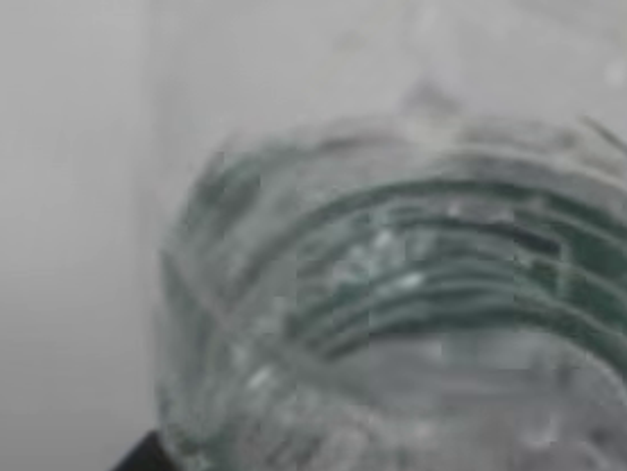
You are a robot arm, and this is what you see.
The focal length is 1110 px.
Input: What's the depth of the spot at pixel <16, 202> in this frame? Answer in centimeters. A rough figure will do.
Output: around 29 centimeters
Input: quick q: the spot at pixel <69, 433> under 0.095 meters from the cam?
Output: no
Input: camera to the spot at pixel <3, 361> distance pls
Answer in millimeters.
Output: around 238 millimeters
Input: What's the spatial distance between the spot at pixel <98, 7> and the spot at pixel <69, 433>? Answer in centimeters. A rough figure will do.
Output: around 19 centimeters
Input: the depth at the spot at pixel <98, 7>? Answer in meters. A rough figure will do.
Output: around 0.38 meters
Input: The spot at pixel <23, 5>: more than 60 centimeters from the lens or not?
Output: no
